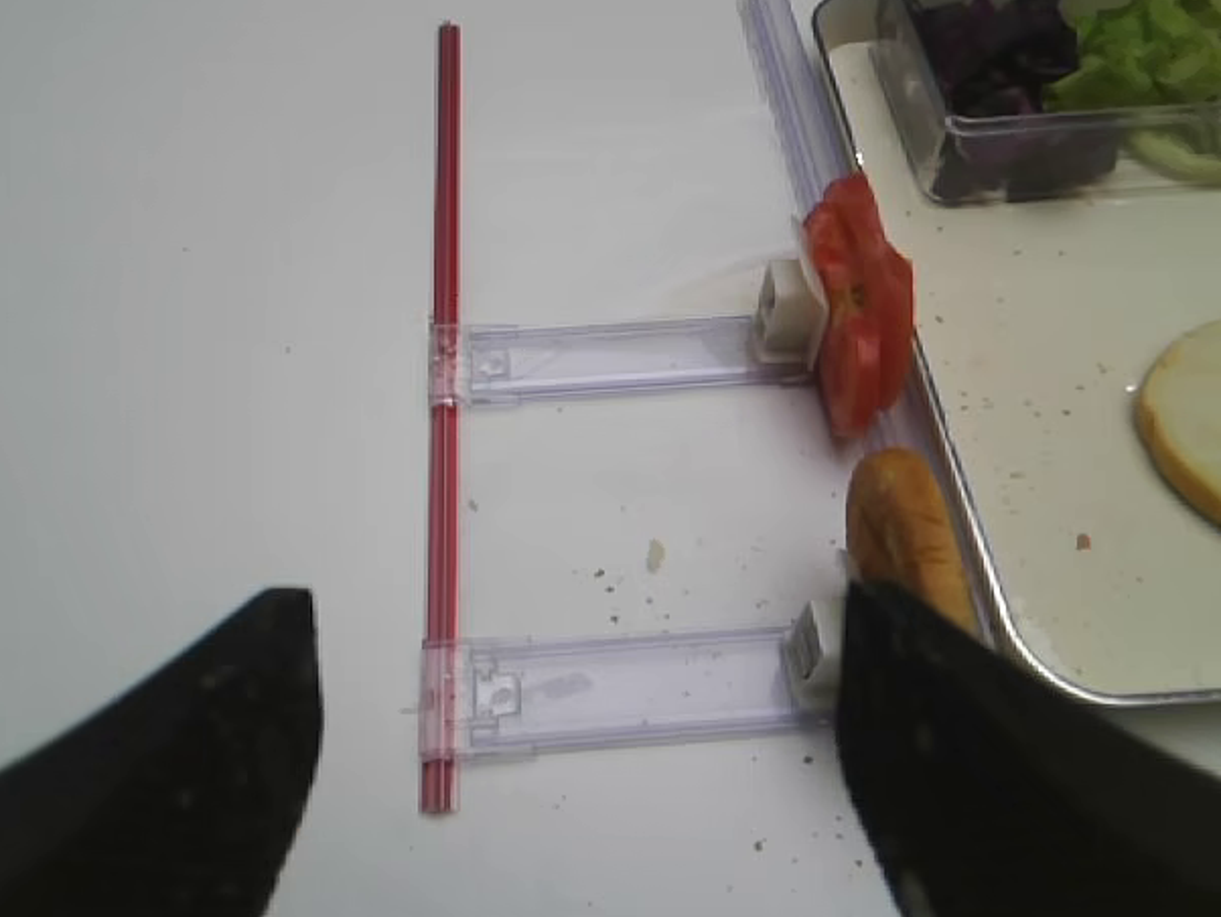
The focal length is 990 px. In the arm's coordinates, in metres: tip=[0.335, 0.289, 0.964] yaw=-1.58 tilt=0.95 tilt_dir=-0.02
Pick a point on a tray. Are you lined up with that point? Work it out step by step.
Tray: pixel (1047, 309)
Where the gripper would land if it went straight down: (562, 905)
Offset right in the image: about 0.202 m
Offset up in the image: about 0.221 m
Image right, in the arm's axes = (cos(yaw), sin(yaw)) = (cos(-1.58), sin(-1.58)) = (-0.009, -1.000)
Image up, in the arm's axes = (-sin(yaw), cos(yaw)) = (1.000, -0.009)
Move = offset right * image right + offset up * image up = 0.202 * (-0.009, -1.000) + 0.221 * (1.000, -0.009) = (0.219, -0.204) m
Target = tip + move = (0.335, 0.289) + (0.219, -0.204) = (0.554, 0.085) m
Distance to move = sqrt(0.219^2 + (-0.204)^2) = 0.299 m
Lined up (within 0.02 m)? 0.299 >= 0.02, so no
